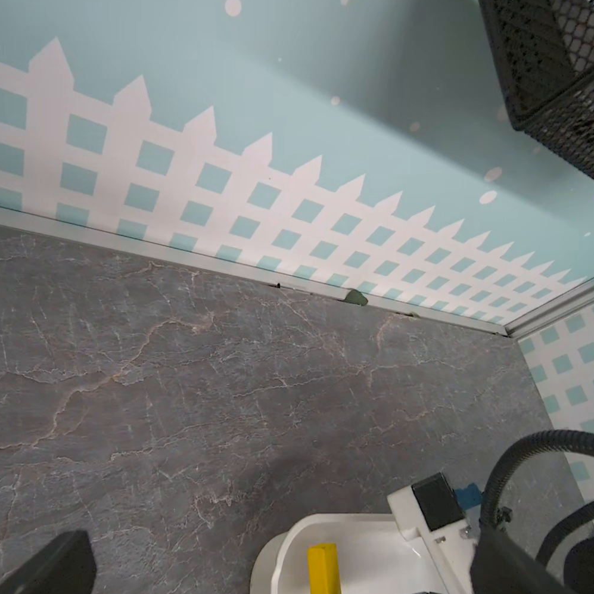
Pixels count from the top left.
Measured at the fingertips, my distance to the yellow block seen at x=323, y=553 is 25 centimetres.
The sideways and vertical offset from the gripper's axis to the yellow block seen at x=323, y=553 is 4 centimetres to the right and 20 centimetres down.
